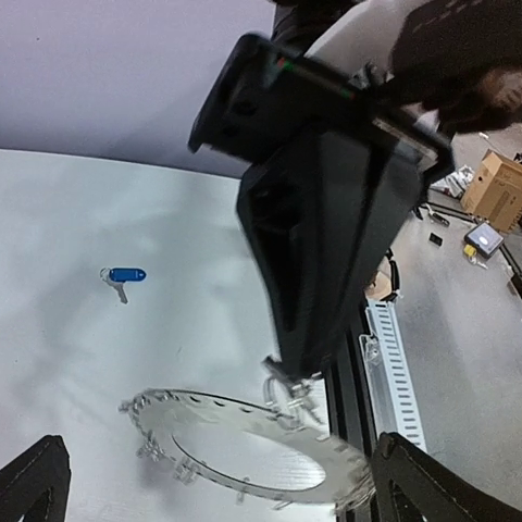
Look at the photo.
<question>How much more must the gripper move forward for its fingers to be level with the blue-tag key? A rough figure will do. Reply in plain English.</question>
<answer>The approach depth from the fingertips to the blue-tag key is about 38 centimeters.</answer>
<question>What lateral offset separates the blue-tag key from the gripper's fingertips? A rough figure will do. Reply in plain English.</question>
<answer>The side-to-side move that centers the gripper on the blue-tag key is 13 centimeters left.</answer>
